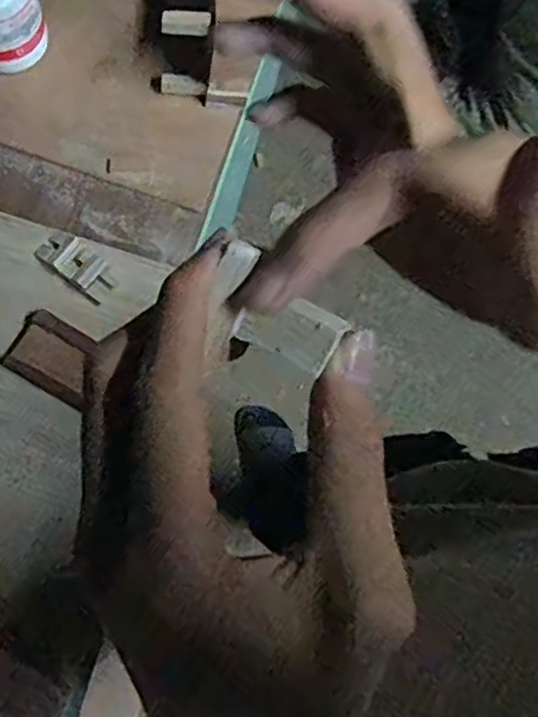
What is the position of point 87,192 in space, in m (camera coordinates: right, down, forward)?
(-0.218, -0.200, 0.758)

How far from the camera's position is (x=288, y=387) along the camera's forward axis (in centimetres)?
18.4

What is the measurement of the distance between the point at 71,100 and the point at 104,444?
71.7cm

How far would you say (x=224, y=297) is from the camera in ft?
0.584

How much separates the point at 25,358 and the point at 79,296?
89 millimetres

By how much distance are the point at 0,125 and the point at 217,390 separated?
2.372ft

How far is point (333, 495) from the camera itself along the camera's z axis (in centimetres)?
18.1

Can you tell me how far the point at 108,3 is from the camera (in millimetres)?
782

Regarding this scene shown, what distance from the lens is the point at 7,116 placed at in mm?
761

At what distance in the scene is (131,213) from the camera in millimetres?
760

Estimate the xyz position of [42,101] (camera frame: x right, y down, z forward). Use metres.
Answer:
(-0.282, -0.321, 0.770)

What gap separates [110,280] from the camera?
2.355ft

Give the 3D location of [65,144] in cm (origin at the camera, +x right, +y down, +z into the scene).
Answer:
(-25.0, -26.2, 76.5)

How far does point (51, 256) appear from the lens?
2.324 feet

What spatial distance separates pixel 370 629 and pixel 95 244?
2.052ft

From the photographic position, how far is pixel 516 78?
55.09 inches

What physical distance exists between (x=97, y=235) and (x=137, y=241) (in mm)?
47

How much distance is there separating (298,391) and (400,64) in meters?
0.105
